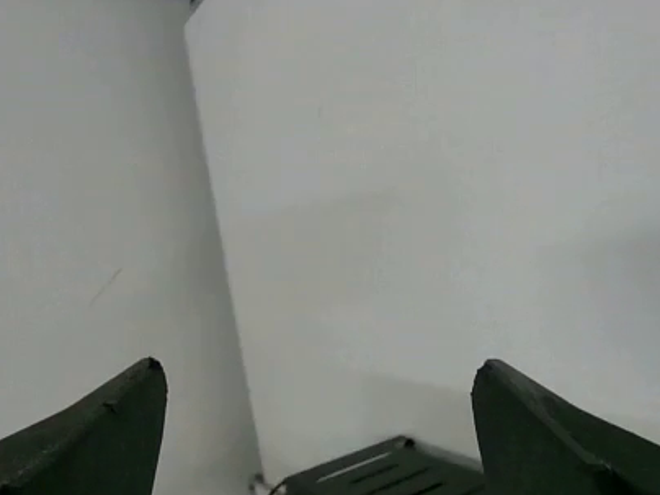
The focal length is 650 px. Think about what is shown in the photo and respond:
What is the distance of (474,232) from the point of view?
0.488 m

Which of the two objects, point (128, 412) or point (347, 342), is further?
point (347, 342)

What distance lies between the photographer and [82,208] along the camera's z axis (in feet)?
3.084

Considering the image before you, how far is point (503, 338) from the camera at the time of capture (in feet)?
1.562

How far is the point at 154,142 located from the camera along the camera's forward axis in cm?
99.2

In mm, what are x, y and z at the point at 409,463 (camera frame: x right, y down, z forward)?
(67, 183, 538)

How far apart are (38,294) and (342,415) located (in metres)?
0.483

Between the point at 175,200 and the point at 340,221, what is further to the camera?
the point at 175,200

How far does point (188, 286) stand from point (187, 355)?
0.107 meters

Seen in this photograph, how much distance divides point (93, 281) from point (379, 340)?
0.507 m

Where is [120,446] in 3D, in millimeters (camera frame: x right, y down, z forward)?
(-37, 35, 111)

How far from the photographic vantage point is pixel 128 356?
959mm

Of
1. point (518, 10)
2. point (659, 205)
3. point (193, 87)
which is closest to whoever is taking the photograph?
point (659, 205)

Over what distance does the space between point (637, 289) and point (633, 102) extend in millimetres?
108

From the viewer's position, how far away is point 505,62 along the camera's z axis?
43.6 centimetres

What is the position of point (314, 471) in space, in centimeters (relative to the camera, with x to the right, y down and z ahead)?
(-1.4, 19.8, 56.0)

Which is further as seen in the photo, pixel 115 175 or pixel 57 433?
pixel 115 175

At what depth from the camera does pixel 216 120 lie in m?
0.901

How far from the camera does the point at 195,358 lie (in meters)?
1.006

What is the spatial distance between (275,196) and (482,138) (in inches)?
14.21

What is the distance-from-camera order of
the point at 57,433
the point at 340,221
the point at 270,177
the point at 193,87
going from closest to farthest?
1. the point at 57,433
2. the point at 340,221
3. the point at 270,177
4. the point at 193,87

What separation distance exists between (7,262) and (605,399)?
794 millimetres

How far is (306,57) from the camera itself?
0.665 metres
